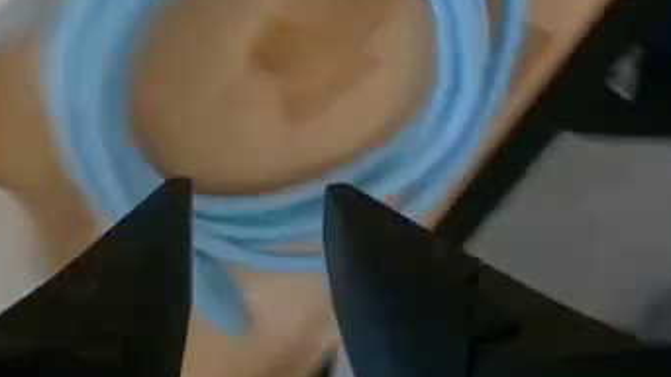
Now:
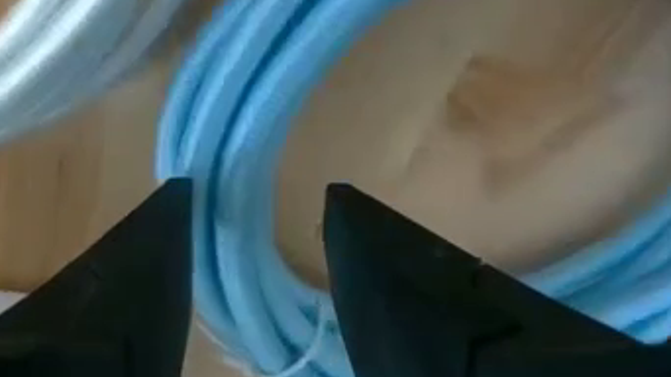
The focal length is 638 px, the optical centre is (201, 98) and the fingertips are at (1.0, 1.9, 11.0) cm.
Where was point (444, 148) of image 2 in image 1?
[252, 85]
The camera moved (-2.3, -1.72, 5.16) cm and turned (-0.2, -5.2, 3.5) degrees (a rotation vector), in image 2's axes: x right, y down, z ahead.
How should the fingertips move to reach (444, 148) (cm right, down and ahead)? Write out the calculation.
Match in image 1: (252, 85)
Lens distortion: small
Without the rotation = (252, 85) rotated by (0.2, 5.2, -3.5) degrees = (310, 78)
Disparity in x = 310 − 444 = -134 px
Pixels from centre = 310 − 201 = 109 px
Depth = (focal length × move right − pixels from centre × move ahead) / disparity = (638 × (-2.3) − 109 × 5.16) / (-134) = (-1467.4 − 562.44) / (-134) = -2029.84 / (-134) = 15.1 cm
Right of the camera = (x − centre x) × depth / focal length = (444 − 201) × 15.1 / 638 = 5.8 cm
Down from the camera = (y − centre y) × depth / focal length = (148 − 98) × 15.1 / 638 = 1.2 cm
From the fingertips = (right, down, depth) − fingertips = (5.8, 1.2, 15.1) − (1.0, 1.9, 11.0) = (4.8, -0.7, 4.1) cm
Would the fingertips close on that exact spot? no
